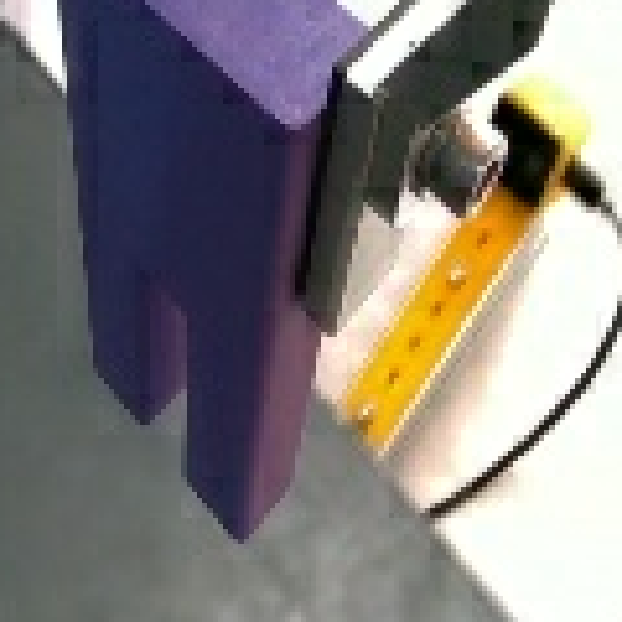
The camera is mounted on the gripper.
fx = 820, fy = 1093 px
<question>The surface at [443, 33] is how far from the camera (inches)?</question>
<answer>I'd estimate 4.0 inches.</answer>
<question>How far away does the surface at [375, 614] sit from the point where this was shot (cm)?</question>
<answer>Looks like 38.5 centimeters.</answer>
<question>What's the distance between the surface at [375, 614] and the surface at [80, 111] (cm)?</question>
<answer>Around 28.4 centimeters, point to point.</answer>
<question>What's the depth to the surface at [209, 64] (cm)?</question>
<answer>Looks like 11.4 centimeters.</answer>
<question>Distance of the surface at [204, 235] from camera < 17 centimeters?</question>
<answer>yes</answer>
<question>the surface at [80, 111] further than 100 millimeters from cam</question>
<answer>yes</answer>
